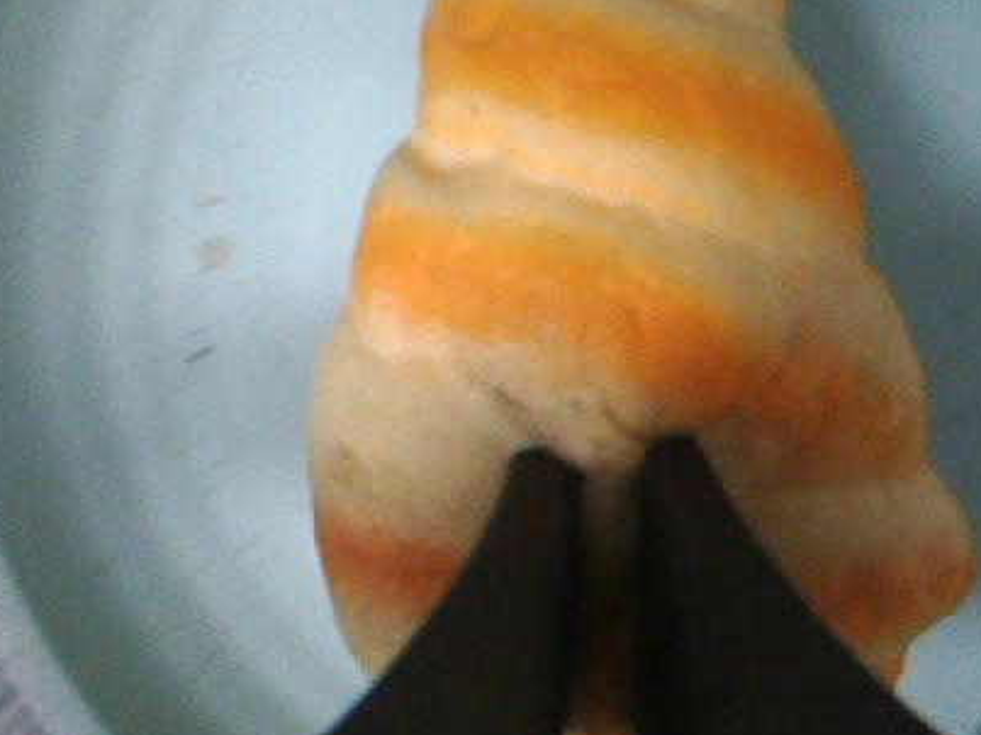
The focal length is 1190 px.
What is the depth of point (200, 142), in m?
0.17
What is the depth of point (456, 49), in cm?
11.9
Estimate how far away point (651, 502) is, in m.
0.10
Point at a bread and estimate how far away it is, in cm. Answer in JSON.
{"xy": [614, 239], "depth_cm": 11.0}
